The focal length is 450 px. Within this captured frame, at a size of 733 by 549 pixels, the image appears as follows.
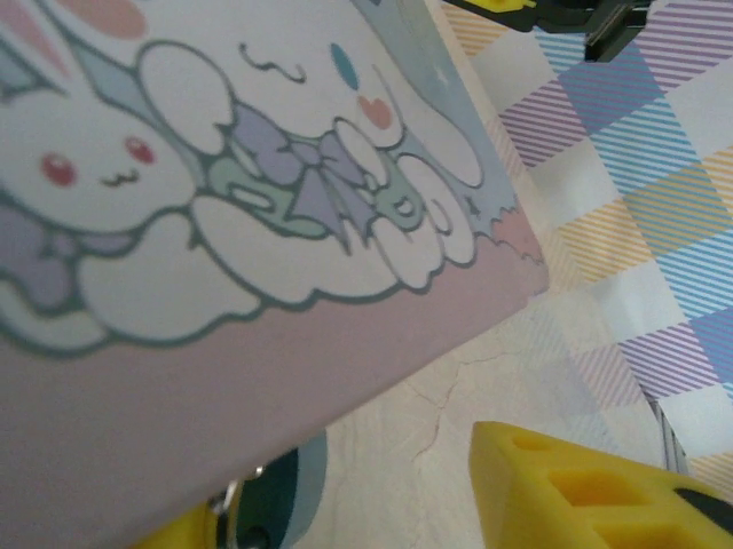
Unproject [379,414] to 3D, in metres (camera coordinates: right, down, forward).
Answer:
(0.007, 0.049, 0.157)

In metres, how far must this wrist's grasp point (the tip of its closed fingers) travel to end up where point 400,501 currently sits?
0.068

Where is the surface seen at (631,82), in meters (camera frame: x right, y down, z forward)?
(0.328, -0.233, 0.537)

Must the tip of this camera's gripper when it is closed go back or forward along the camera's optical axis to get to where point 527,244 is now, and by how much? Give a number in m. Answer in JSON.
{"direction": "forward", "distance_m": 0.022}

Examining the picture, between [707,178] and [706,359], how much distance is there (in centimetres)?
22.3

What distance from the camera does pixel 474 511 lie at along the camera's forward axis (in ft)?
0.578

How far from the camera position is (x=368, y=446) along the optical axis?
147 mm

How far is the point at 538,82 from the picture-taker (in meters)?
0.588

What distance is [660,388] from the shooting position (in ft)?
1.927

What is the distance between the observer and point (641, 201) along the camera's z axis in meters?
0.556

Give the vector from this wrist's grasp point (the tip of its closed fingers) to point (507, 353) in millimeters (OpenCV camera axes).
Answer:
(87, 11, 175)

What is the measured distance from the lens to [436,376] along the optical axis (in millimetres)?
196

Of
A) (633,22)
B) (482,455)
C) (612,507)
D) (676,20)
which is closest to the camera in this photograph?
(612,507)

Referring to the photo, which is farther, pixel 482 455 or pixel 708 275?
pixel 708 275

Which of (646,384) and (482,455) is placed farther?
(646,384)

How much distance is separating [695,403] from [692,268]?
177mm

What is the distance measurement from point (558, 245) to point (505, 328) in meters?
0.269

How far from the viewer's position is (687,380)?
1.870 feet

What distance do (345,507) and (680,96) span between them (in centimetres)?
60.6

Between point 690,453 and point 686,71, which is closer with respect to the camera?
point 686,71

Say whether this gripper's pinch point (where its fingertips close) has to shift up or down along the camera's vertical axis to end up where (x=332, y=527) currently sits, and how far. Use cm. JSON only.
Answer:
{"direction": "down", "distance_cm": 3.4}

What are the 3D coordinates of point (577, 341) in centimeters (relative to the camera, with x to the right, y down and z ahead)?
(19.6, 5.9, 40.2)

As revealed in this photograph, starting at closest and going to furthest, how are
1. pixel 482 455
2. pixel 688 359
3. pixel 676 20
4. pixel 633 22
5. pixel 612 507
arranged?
pixel 612 507
pixel 482 455
pixel 633 22
pixel 676 20
pixel 688 359

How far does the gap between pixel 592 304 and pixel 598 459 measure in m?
0.510

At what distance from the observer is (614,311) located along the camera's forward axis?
597mm

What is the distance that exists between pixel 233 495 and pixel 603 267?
62.3 cm

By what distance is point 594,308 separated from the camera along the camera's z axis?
0.521 metres
